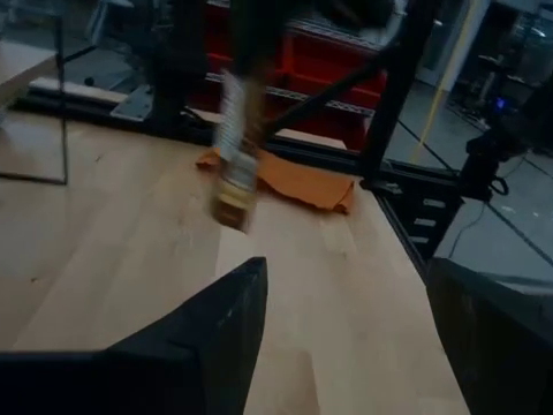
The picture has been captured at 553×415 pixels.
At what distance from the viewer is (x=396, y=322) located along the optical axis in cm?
37.1

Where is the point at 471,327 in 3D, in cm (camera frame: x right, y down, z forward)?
(4.3, 2.7, 7.8)

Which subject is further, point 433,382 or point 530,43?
point 530,43

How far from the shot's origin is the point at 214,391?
0.067 m

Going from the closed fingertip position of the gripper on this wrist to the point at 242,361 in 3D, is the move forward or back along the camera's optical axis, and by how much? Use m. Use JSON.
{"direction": "back", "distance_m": 0.026}

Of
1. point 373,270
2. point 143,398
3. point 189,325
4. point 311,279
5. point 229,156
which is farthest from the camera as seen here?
point 373,270

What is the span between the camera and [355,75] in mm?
608

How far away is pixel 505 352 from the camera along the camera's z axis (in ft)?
0.218

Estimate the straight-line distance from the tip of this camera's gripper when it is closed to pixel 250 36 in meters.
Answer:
0.202

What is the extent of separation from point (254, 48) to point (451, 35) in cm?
480.2

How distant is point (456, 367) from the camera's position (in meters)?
0.086

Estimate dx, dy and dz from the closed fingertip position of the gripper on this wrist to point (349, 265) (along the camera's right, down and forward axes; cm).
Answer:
(6.7, 4.9, 33.2)

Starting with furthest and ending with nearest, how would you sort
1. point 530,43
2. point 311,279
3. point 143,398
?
point 530,43 > point 311,279 > point 143,398

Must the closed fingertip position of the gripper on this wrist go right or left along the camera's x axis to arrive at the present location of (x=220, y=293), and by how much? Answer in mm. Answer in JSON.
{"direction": "left", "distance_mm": 33}

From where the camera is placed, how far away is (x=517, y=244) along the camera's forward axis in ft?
7.754

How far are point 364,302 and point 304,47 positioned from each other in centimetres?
188.7

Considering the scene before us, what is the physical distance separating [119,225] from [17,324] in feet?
0.469

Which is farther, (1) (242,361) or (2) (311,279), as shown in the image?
(2) (311,279)

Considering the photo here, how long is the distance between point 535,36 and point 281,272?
16.433 ft

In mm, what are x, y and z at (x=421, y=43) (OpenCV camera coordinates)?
(229, -260, 570)

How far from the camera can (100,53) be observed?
11.209ft

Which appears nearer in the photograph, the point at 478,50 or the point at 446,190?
the point at 446,190

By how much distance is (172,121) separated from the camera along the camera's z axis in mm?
630

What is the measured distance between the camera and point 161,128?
0.631 metres

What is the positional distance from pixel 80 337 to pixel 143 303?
5.3 centimetres

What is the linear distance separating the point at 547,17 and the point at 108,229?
201.90 inches

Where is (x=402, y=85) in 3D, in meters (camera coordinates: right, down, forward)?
(0.211, -0.203, 0.605)
